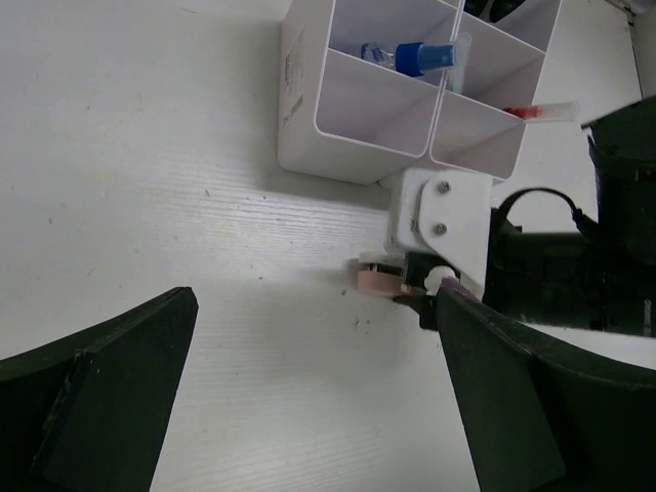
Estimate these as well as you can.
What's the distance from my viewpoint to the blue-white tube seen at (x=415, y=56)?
27.0cm
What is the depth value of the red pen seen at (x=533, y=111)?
31.9cm
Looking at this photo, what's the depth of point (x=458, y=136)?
35.9cm
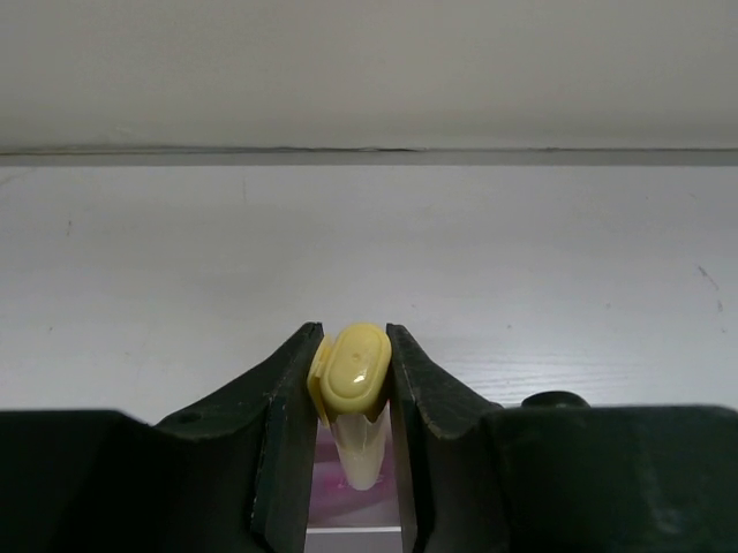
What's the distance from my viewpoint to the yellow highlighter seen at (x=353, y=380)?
11.1cm
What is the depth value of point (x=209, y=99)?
38.7cm
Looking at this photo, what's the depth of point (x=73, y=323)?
34.0cm
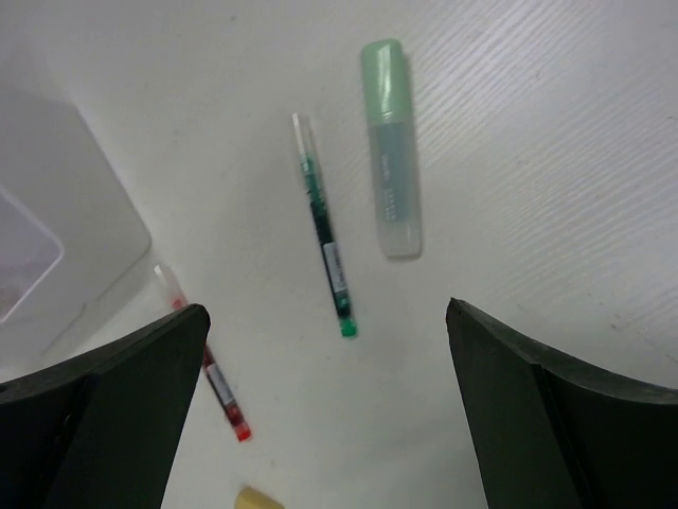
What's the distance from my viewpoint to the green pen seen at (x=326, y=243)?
25.7cm
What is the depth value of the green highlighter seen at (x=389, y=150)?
23.1cm
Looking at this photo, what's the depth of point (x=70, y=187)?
27.9cm
